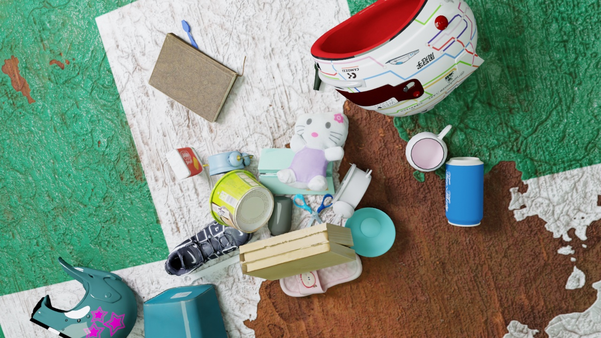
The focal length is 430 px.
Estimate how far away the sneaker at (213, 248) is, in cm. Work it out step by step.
Opposite edges: (169, 274), (252, 233)
Actual size across the view: about 23.6 cm
Size in the image = sqrt((252 - 169)^2 + (274 - 233)^2) = 93 px
Distance = focal length * actual size / size in the image = 430 * 23.6 / 93 = 109.1 cm
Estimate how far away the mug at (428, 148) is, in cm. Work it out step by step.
Opposite edges: (409, 164), (451, 125)
Actual size across the view: about 12.8 cm
Size in the image = sqrt((451 - 409)^2 + (164 - 125)^2) = 57 px
Distance = focal length * actual size / size in the image = 430 * 12.8 / 57 = 96.6 cm
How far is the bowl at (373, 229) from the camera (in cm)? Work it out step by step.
Opposite edges: (344, 226), (394, 226)
Actual size across the view: about 12.2 cm
Size in the image = 394 - 344 = 50 px
Distance = focal length * actual size / size in the image = 430 * 12.2 / 50 = 104.9 cm
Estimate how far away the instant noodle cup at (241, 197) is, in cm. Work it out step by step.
Opposite edges: (209, 202), (274, 202)
Actual size across the view: about 15.7 cm
Size in the image = 274 - 209 = 65 px
Distance = focal length * actual size / size in the image = 430 * 15.7 / 65 = 103.9 cm
